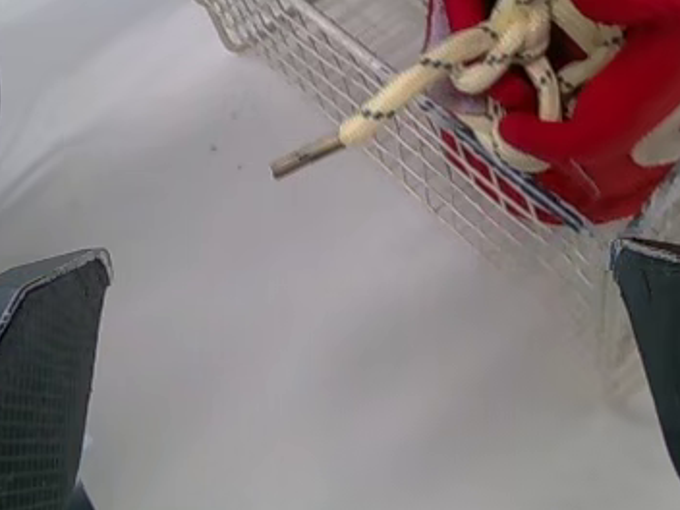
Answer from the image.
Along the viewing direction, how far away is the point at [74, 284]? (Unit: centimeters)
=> 9.0 cm
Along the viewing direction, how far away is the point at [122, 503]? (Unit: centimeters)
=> 27.0 cm
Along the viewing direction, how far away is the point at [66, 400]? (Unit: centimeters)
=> 8.5 cm
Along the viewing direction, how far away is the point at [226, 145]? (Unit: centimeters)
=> 33.9 cm
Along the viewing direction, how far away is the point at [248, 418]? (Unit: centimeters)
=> 27.2 cm
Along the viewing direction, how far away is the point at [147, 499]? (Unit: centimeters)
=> 26.8 cm
